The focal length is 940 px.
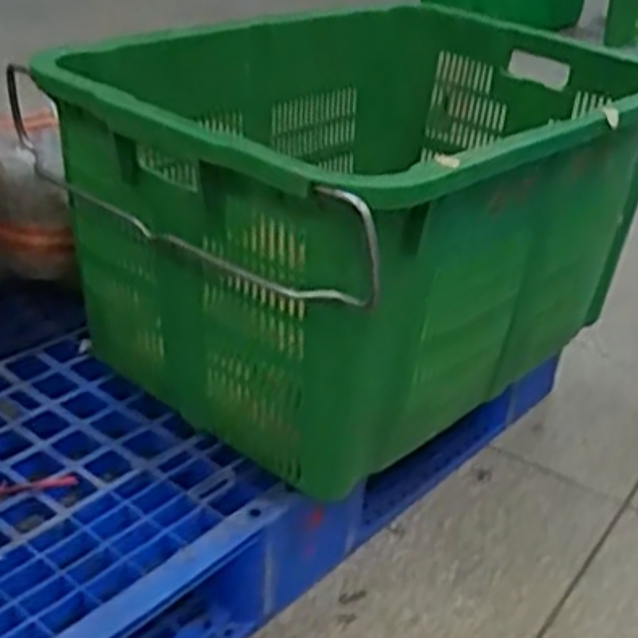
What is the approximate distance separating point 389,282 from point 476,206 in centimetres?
11.7

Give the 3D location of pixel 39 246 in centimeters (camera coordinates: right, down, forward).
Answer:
(-35.5, -9.2, 122.1)

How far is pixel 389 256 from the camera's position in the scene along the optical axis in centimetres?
80.7

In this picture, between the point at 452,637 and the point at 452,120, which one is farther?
the point at 452,120

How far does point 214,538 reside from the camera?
2.957 feet

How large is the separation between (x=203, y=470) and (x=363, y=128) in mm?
616

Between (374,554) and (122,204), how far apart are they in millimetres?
499

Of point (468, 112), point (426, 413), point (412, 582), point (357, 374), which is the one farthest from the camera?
point (468, 112)

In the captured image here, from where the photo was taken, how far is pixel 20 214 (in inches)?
47.54

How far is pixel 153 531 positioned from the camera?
92.0 cm

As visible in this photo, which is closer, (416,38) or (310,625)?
(310,625)

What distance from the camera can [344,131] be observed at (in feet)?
4.462

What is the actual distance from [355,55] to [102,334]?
0.513 meters

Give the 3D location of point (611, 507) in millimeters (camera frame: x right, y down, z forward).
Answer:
(383, 247, 1204)

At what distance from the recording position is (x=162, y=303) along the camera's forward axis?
983mm

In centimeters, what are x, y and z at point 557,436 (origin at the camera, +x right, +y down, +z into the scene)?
(34.3, 16.8, 132.6)

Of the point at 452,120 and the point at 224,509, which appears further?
the point at 452,120

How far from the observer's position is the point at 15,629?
32.03 inches

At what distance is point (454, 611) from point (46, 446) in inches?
19.07

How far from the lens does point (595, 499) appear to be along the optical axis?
121.7 centimetres

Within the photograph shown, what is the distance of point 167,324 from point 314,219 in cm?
28.6

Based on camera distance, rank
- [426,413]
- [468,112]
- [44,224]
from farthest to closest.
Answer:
[468,112] > [44,224] > [426,413]

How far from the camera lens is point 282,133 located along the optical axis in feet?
4.147
